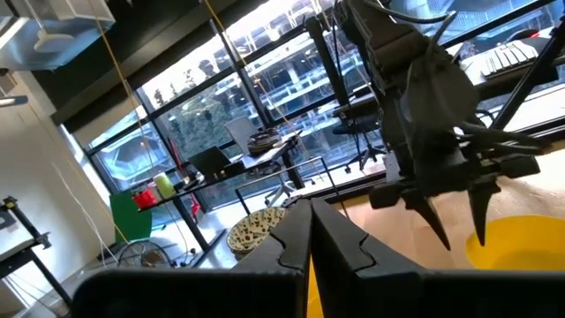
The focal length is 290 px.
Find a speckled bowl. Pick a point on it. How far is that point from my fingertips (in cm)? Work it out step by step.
Where the fingertips would meet: at (311, 211), depth ≈ 11.0 cm
Speckled bowl: at (248, 233), depth ≈ 52.6 cm
Ahead = object depth - fingertip depth = 52.6 - 11.0 = 41.6 cm
Right of the fingertips ≈ -7.8 cm
Down from the fingertips ≈ 11.3 cm
Total distance = √(ahead² + right² + down²) = √(41.6² + (-7.8)² + 11.3²) = 43.8 cm
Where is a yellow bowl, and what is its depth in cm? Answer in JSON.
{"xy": [524, 244], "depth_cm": 35.9}
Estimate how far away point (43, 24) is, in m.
2.403
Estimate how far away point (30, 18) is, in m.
2.508
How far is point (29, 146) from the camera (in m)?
3.485
